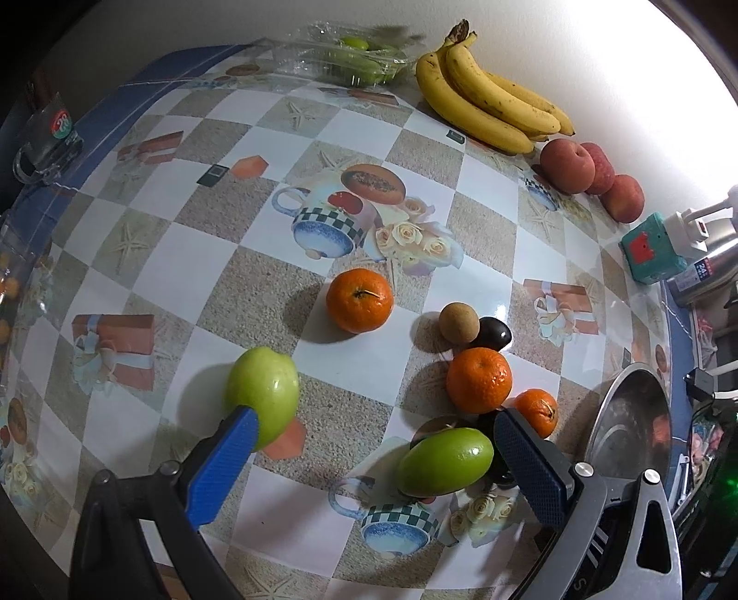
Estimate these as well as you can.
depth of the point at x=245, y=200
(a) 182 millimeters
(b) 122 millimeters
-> a
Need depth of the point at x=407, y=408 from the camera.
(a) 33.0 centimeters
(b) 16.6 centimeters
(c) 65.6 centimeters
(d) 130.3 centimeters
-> b
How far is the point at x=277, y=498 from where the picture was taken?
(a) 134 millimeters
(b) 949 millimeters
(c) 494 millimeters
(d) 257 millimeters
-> a
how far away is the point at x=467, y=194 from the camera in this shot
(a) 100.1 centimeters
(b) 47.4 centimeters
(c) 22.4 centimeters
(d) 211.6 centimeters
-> c
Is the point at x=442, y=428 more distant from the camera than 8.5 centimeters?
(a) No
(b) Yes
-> b
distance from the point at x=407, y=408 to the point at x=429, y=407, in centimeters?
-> 1.4 centimeters.
